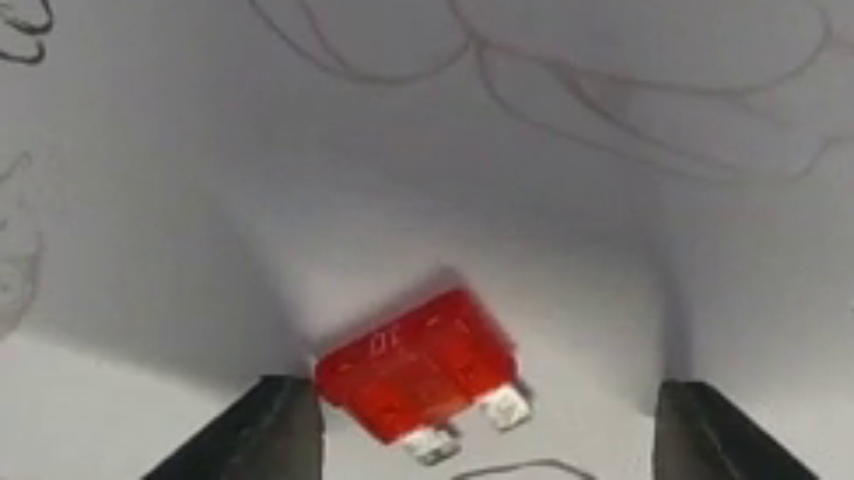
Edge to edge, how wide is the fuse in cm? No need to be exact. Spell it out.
Two centimetres
